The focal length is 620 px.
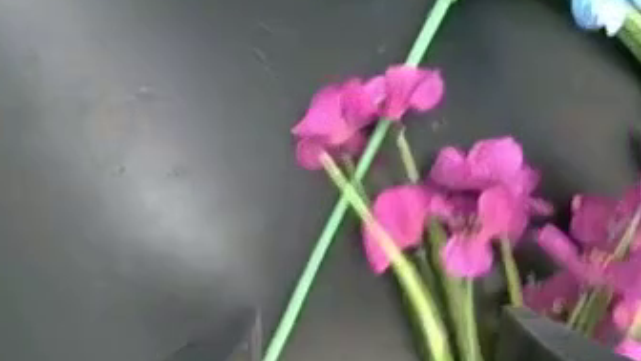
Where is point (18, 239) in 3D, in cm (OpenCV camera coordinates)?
(-10.3, 2.0, 21.2)

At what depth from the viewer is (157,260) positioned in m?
0.21

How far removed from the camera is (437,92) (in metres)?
0.22

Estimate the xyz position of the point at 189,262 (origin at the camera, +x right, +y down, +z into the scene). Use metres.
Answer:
(-0.045, 0.028, 0.212)

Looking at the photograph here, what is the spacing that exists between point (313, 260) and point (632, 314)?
0.331 feet

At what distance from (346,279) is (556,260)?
2.84 inches

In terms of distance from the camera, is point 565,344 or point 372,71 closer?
point 565,344

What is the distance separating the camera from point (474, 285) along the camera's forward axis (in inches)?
8.22

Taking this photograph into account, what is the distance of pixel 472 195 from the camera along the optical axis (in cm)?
21.0

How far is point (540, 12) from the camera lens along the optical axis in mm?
223

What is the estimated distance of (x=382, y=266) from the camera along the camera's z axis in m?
0.21

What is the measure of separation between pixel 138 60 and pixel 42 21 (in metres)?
0.04

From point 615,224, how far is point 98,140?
173 mm

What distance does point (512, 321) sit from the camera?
98 mm

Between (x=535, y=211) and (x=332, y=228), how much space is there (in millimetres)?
70

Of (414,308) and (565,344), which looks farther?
(414,308)

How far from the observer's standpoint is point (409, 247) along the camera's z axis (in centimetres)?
21.1

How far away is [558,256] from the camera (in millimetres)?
198

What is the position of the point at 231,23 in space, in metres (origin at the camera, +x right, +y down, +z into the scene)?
(-0.031, -0.054, 0.221)

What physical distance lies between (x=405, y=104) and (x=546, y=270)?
0.07 meters

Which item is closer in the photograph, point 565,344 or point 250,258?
point 565,344
